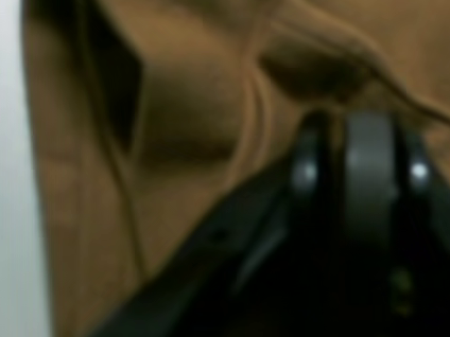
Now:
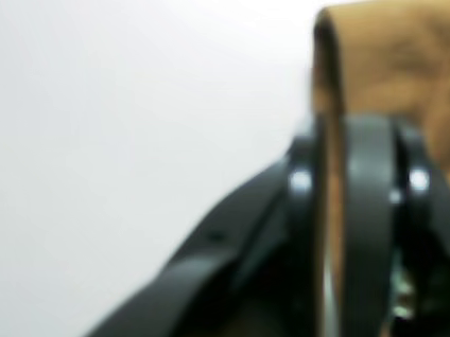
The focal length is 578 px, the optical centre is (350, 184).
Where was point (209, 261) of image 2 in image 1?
on the gripper
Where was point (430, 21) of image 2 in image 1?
moved
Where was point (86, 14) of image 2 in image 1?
out of view
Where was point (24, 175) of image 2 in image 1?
out of view
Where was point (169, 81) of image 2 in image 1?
out of view
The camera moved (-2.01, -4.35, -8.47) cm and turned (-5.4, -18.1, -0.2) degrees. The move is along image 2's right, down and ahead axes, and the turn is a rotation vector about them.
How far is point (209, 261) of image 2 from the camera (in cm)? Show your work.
Same point in image 1: it moves with the camera, so can't triangulate
Depth ≈ 8.1 cm
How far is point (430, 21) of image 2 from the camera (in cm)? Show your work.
Same point in image 1: it moved, so can't triangulate
Depth ≈ 15.3 cm
